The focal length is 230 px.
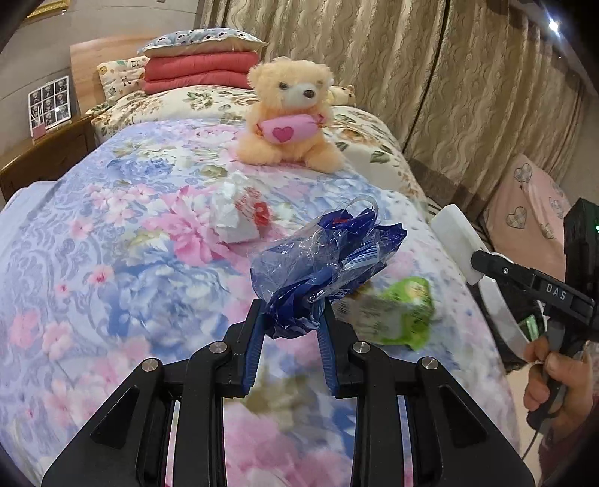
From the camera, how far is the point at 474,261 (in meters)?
0.16

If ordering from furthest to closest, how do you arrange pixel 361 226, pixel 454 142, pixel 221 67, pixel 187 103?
pixel 454 142, pixel 221 67, pixel 187 103, pixel 361 226

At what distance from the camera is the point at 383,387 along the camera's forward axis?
0.182 ft

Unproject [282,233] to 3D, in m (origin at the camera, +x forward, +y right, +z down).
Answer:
(0.266, -0.007, -0.014)

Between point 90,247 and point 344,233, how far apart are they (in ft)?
0.88

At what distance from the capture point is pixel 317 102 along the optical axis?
31.4cm

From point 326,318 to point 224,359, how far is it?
0.154 feet

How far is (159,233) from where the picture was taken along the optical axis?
229mm

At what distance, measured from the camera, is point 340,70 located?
127.6 centimetres

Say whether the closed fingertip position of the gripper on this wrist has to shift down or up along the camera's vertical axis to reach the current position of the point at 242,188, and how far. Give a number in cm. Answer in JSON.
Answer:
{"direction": "up", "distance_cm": 9.2}

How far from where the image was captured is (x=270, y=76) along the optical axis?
0.29 meters

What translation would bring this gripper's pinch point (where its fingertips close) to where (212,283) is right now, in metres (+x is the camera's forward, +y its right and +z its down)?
(0.070, -0.069, -0.001)

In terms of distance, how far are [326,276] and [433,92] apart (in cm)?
181.6

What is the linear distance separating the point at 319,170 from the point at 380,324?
285 mm

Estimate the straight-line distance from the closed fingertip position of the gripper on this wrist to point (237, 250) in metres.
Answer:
0.12

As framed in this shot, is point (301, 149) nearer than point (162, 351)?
No

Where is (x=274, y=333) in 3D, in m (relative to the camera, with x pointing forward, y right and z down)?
(0.110, -0.007, 0.044)

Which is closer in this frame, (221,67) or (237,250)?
(237,250)

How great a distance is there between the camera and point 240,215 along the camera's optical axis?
0.22 m

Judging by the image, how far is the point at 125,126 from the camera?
68.9 cm

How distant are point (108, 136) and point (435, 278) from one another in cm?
120.3

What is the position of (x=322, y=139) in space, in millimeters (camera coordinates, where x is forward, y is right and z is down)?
(376, 61, -190)

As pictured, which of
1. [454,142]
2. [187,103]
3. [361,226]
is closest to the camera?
[361,226]

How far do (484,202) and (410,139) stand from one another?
89.4cm

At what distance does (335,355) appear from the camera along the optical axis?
0.249 feet

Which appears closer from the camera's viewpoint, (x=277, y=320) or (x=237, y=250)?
(x=277, y=320)

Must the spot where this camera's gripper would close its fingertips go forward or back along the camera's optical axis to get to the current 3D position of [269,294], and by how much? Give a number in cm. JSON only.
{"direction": "back", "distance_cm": 2.6}
